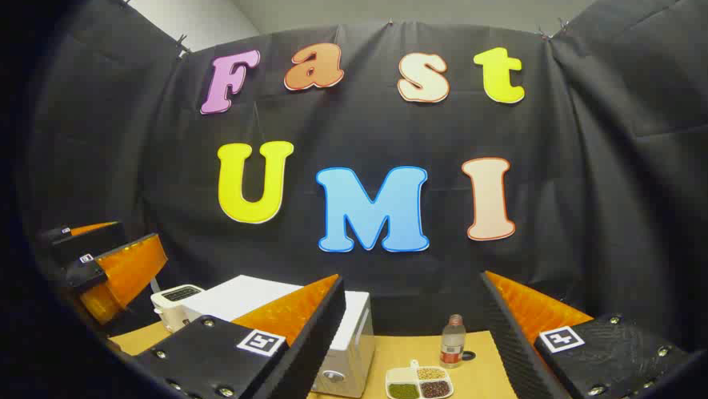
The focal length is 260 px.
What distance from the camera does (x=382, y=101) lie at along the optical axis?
2.674 feet

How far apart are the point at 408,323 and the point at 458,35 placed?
4.182ft

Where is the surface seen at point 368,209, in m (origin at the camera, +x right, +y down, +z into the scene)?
(0.045, 0.037, 0.819)

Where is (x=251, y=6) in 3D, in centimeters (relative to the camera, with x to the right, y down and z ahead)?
(-111.4, -191.2, 155.8)

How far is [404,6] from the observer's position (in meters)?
1.520

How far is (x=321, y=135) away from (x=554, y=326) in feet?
2.798

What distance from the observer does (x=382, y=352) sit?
2.149 ft

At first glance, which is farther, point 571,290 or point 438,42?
point 438,42

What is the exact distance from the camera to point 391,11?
1.606 m

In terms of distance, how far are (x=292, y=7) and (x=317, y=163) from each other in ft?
6.549

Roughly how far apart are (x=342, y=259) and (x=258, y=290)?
306 millimetres

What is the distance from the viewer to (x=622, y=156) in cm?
43.6

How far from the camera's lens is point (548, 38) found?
65.1 centimetres

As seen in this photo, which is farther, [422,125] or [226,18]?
[226,18]

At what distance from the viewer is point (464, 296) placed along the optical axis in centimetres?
75.2

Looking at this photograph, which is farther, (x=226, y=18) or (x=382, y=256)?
(x=226, y=18)

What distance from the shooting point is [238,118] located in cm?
88.0

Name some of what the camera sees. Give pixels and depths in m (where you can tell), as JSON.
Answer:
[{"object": "small bottle", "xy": [453, 341], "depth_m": 0.526}, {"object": "white toaster", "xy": [174, 301]}, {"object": "microwave oven", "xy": [346, 344], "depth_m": 0.415}]
